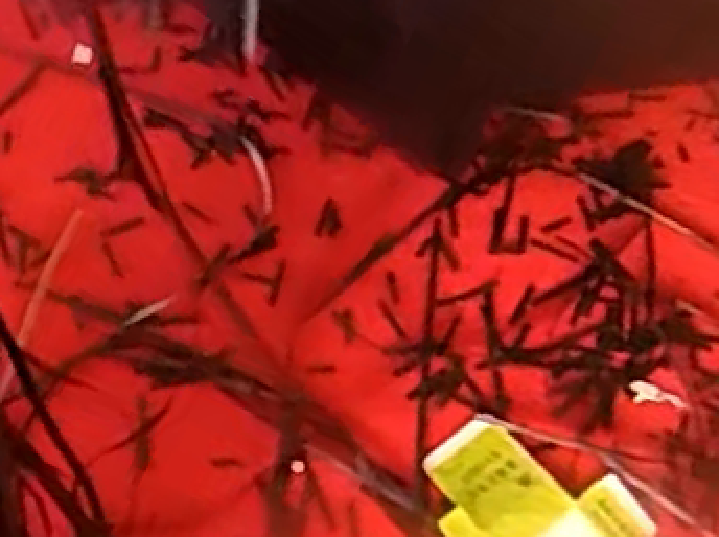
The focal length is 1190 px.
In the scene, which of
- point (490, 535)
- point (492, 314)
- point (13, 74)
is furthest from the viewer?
point (13, 74)

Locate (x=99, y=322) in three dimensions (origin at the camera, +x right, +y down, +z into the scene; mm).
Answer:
(-289, 60, 1320)

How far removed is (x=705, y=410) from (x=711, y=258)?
8.03 inches

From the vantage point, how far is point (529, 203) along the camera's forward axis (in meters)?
1.428

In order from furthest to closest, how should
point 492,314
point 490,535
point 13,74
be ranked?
point 13,74 → point 492,314 → point 490,535

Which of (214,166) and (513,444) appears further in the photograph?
(214,166)

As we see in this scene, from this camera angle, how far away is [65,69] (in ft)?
4.881

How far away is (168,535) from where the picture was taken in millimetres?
1188

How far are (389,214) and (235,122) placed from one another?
0.745 ft

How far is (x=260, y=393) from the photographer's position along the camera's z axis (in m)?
1.267

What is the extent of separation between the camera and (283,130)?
4.797 ft

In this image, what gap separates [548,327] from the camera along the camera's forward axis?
1356mm

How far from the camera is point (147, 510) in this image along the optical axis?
119.2 cm

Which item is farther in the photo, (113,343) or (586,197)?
(586,197)

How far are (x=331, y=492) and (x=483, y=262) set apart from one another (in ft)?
1.094

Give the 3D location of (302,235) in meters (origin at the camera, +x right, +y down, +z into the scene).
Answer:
(-0.067, -0.039, 1.388)

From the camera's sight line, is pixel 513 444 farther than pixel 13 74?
No

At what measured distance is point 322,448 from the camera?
4.109 feet

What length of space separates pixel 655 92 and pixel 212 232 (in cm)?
61.5

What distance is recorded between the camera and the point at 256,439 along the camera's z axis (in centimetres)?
124.6

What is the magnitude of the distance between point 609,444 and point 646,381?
9.0 cm

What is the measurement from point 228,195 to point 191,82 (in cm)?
17.8

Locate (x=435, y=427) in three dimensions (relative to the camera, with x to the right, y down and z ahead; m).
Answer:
(0.081, 0.170, 1.274)
